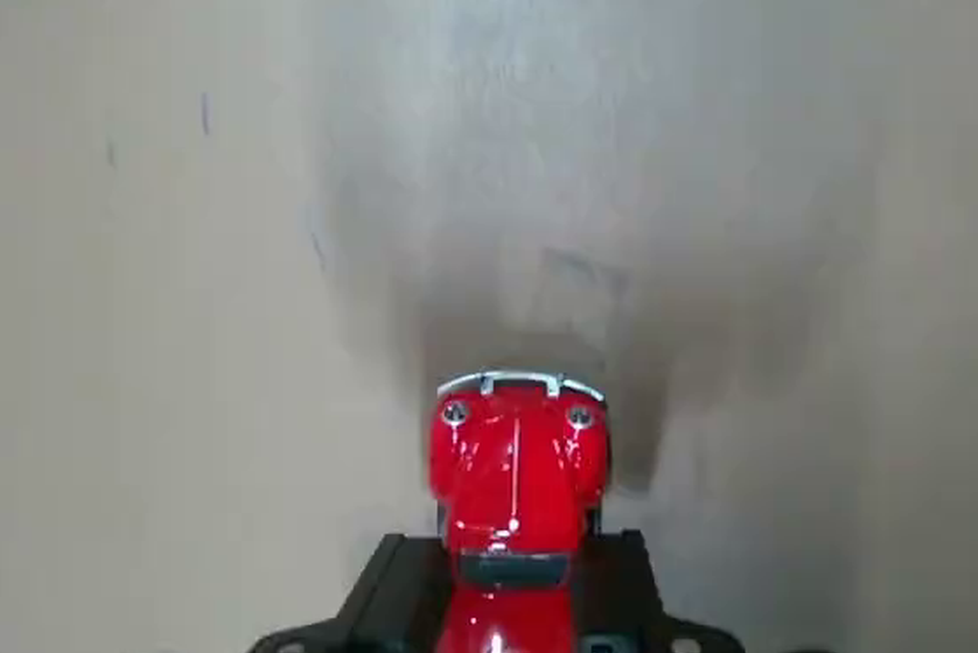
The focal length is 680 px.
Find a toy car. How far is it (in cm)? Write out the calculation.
Location: (520, 457)
Endpoints: (519, 372), (519, 585)
Size in the image = 585 − 372 = 213 px
Physical size ≈ 4.9 cm
Depth = focal length × physical size ÷ size in the image = 680 × 4.9 ÷ 213 = 15.6 cm
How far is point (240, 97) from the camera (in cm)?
17.3
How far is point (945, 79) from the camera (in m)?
0.165
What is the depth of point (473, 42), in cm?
16.8
